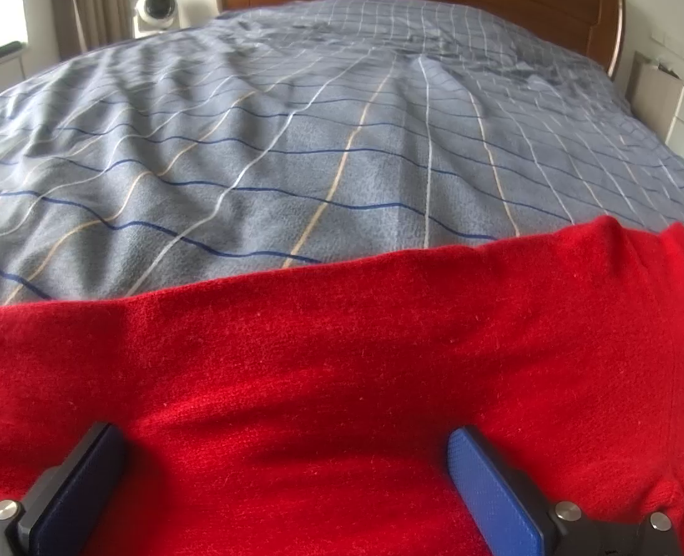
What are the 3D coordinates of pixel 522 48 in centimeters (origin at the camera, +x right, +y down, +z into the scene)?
(64.1, -78.6, 104.1)

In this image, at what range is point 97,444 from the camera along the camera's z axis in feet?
0.245

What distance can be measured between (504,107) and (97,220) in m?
0.469

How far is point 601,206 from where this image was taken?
254mm

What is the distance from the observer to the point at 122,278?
12.5cm

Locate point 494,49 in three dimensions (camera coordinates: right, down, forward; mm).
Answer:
(491, -705, 970)

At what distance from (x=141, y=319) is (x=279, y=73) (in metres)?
0.382

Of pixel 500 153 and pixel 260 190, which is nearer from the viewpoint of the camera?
pixel 260 190

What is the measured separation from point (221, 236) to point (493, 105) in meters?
0.409

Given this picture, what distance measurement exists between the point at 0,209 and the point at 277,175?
16.2 cm

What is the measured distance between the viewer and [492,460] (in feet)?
0.270

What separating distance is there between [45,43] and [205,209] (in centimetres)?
196.7

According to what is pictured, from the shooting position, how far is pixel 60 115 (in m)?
0.271

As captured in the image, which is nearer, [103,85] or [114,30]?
[103,85]

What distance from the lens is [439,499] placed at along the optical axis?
8.8 centimetres

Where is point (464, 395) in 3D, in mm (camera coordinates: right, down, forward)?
(39, 36, 112)

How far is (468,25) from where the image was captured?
40.94 inches

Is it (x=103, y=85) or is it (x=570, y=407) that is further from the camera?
(x=103, y=85)

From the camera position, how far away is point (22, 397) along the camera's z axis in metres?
0.082

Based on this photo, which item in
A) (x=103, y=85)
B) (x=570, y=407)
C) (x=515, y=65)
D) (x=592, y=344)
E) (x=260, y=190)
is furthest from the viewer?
(x=515, y=65)

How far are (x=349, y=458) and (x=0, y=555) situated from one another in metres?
0.084

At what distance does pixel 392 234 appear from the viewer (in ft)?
0.547

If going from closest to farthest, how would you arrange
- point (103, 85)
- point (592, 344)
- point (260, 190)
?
1. point (592, 344)
2. point (260, 190)
3. point (103, 85)
